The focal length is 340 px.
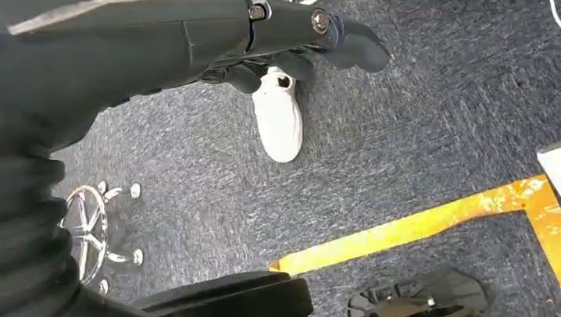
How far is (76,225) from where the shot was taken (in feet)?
3.77

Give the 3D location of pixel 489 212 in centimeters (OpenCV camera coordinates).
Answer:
(32.4, 8.4, 50.4)

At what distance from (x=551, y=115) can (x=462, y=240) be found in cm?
23.1

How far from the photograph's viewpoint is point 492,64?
0.53 m

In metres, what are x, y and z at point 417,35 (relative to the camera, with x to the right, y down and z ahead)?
(0.260, -0.233, 0.615)

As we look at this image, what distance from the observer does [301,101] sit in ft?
2.45

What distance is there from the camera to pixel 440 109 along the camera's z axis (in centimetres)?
57.1

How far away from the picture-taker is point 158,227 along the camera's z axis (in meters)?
0.96

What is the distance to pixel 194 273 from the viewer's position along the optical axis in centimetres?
84.9

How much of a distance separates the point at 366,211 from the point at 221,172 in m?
0.39

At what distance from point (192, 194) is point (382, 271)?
20.88 inches

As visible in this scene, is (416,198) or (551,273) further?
(416,198)

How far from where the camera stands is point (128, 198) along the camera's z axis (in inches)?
42.04

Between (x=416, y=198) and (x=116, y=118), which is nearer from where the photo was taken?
(x=416, y=198)

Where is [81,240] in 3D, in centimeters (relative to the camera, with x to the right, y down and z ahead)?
(-63.1, 25.9, 109.2)

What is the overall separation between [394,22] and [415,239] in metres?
0.42

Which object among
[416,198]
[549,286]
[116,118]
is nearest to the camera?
[549,286]

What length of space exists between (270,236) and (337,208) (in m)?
0.17

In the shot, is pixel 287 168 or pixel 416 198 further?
pixel 287 168

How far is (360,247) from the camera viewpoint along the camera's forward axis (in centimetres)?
61.5

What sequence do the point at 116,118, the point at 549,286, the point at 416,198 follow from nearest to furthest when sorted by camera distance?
the point at 549,286 → the point at 416,198 → the point at 116,118

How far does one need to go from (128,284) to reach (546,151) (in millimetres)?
1052

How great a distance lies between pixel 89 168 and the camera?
124.5 centimetres
